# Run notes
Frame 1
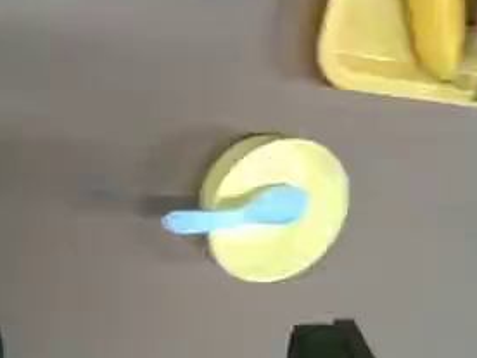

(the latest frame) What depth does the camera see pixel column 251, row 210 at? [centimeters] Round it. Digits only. 51
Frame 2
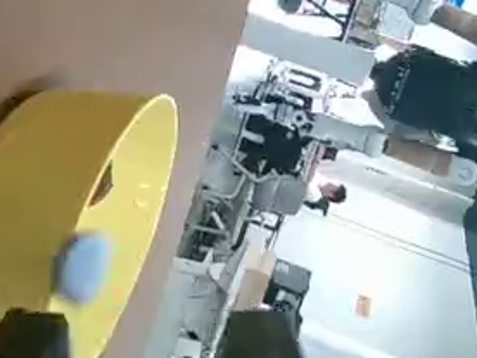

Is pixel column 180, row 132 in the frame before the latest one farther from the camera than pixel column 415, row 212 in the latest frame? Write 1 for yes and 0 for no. 0
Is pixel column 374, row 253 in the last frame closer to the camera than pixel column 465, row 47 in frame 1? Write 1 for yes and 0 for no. 0
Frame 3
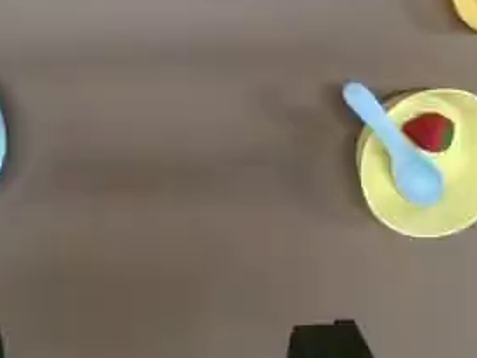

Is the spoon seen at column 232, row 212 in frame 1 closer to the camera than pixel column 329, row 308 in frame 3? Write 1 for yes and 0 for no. 1
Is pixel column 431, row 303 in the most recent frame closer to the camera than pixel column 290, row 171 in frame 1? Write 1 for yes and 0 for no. 0
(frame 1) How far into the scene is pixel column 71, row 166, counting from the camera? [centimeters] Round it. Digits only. 48
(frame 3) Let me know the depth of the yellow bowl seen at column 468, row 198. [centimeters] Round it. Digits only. 54
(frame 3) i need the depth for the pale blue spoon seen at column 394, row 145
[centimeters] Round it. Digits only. 51
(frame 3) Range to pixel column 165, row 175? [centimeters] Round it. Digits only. 54
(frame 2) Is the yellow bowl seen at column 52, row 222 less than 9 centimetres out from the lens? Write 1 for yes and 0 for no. 0
